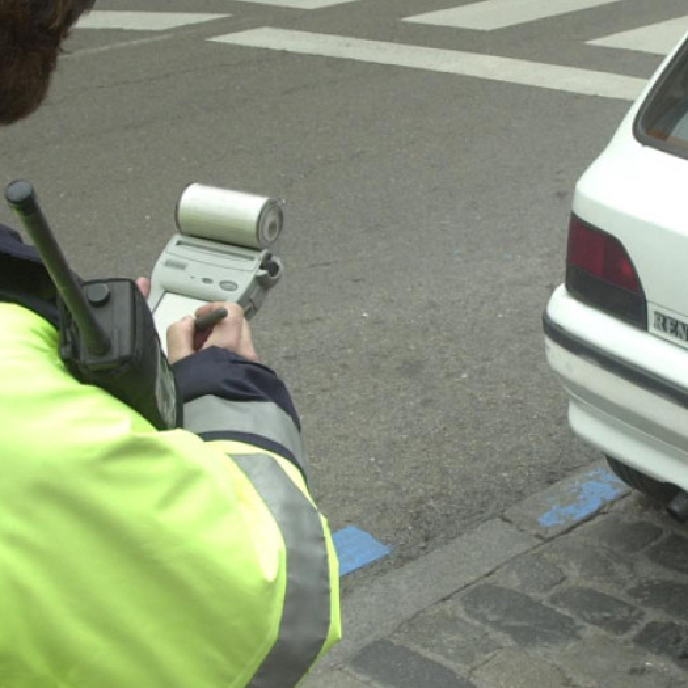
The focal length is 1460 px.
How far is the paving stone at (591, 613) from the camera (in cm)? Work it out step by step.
Endpoints: (556, 593), (637, 624)
Physical span ~ 20.4 cm
Span in the image = sqrt((637 - 556)**2 + (624 - 593)**2) = 87 px
Depth = focal length * physical span / span in the image = 1460 * 20.4 / 87 = 342.3 cm
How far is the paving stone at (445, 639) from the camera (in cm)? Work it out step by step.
Endpoints: (398, 632), (504, 646)
Physical span ~ 24.0 cm
Span in the image = sqrt((504 - 398)**2 + (646 - 632)**2) = 107 px
Depth = focal length * physical span / span in the image = 1460 * 24.0 / 107 = 327.5 cm
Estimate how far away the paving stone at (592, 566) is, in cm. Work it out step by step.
Endpoints: (548, 563), (630, 560)
Physical span ~ 20.2 cm
Span in the image = sqrt((630 - 548)**2 + (563 - 560)**2) = 82 px
Depth = focal length * physical span / span in the image = 1460 * 20.2 / 82 = 359.7 cm
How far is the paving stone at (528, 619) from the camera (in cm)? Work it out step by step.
Endpoints: (471, 590), (573, 639)
Physical span ~ 26.2 cm
Span in the image = sqrt((573 - 471)**2 + (639 - 590)**2) = 113 px
Depth = focal length * physical span / span in the image = 1460 * 26.2 / 113 = 338.5 cm
